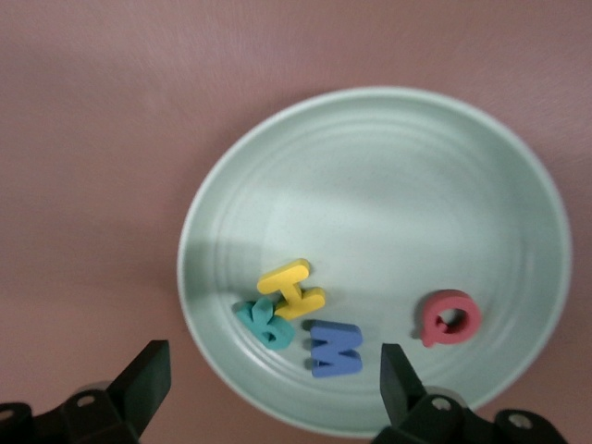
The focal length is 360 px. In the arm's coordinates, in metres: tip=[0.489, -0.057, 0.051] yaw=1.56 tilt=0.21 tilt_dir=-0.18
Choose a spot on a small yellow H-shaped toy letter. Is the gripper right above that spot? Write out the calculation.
Small yellow H-shaped toy letter: at (282, 279)
Spot straight below the gripper: (283, 308)
Error right in the image: about 0.000 m
Error up in the image: about 0.018 m
Image right, in the arm's axes = (cos(yaw), sin(yaw)) = (cos(1.56), sin(1.56)) = (0.011, 1.000)
Image up, in the arm's axes = (-sin(yaw), cos(yaw)) = (-1.000, 0.011)
Move = error right * image right + error up * image up = 0.000 * (0.011, 1.000) + 0.018 * (-1.000, 0.011) = (-0.018, 0.000) m
Target = tip + move = (0.489, -0.057) + (-0.018, 0.000) = (0.471, -0.057) m
Distance to move = sqrt((-0.018)^2 + 0.000^2) = 0.018 m
Lined up (within 0.02 m)? 0.018 < 0.02, so yes
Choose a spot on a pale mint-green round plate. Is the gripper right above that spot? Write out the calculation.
Pale mint-green round plate: at (408, 196)
Spot straight below the gripper: (283, 308)
Error right in the image: about 0.068 m
Error up in the image: about 0.065 m
Image right, in the arm's axes = (cos(yaw), sin(yaw)) = (cos(1.56), sin(1.56)) = (0.011, 1.000)
Image up, in the arm's axes = (-sin(yaw), cos(yaw)) = (-1.000, 0.011)
Move = error right * image right + error up * image up = 0.068 * (0.011, 1.000) + 0.065 * (-1.000, 0.011) = (-0.064, 0.069) m
Target = tip + move = (0.489, -0.057) + (-0.064, 0.069) = (0.425, 0.012) m
Distance to move = sqrt((-0.064)^2 + 0.069^2) = 0.094 m
Lined up (within 0.02 m)? 0.094 >= 0.02, so no
